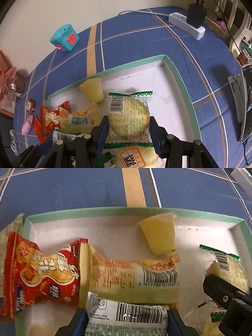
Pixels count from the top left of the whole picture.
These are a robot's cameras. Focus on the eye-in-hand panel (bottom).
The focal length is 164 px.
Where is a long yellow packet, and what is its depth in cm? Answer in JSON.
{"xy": [134, 274], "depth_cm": 12.9}
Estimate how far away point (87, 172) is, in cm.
21.2
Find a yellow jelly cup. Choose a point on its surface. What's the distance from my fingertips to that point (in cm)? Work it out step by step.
Where the fingertips would meet: pixel (124, 312), depth ~ 13.1 cm
Yellow jelly cup: pixel (159, 237), depth ~ 16.2 cm
Forward = object depth - fingertip depth = 16.2 - 13.1 = 3.1 cm
Right of the fingertips ~ 3.5 cm
Down from the fingertips ~ -6.9 cm
Total distance = sqrt(forward**2 + right**2 + down**2) = sqrt(3.1**2 + 3.5**2 + (-6.9)**2) = 8.3 cm
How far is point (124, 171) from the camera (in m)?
0.220
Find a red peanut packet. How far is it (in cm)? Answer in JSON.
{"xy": [38, 274], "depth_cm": 11.6}
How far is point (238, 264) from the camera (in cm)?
14.3
